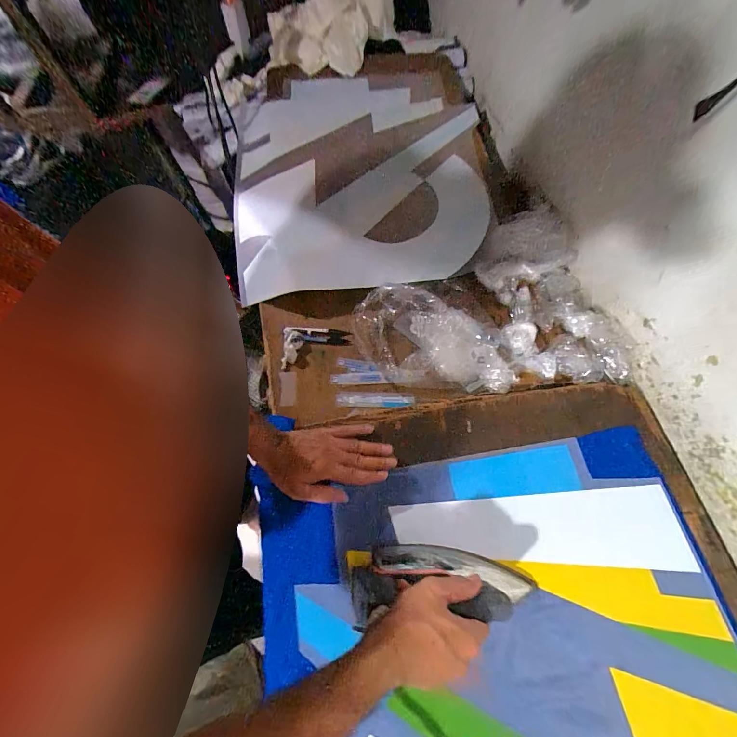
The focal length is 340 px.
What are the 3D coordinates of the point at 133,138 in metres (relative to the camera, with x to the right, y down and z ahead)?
(-0.816, -0.797, 1.179)

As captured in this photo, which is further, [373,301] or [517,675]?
[373,301]

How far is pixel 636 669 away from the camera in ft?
1.331

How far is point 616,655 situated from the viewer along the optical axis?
1.351 ft

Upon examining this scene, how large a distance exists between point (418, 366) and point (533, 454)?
22.0cm

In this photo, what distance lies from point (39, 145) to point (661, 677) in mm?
1818

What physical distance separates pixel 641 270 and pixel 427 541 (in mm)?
525

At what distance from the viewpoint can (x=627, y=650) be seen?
0.414 meters

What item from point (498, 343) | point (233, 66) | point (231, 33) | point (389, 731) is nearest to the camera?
point (389, 731)

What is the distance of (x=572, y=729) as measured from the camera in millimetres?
386

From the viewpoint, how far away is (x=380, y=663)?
0.288m

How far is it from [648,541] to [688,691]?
0.516 ft

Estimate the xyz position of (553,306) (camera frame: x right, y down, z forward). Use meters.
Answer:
(0.327, -0.110, 0.601)

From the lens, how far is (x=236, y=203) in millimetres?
722

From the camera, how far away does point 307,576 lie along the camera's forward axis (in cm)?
45.0

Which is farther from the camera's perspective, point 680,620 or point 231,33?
point 231,33

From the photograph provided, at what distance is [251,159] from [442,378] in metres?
0.644

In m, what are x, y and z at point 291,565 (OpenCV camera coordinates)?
(-0.103, 0.263, 0.454)

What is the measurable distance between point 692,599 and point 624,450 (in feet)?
0.621

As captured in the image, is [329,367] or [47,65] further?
[47,65]

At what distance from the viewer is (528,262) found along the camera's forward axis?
0.635 meters

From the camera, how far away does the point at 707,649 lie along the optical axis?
411 millimetres

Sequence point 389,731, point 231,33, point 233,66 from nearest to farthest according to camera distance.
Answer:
point 389,731 → point 231,33 → point 233,66
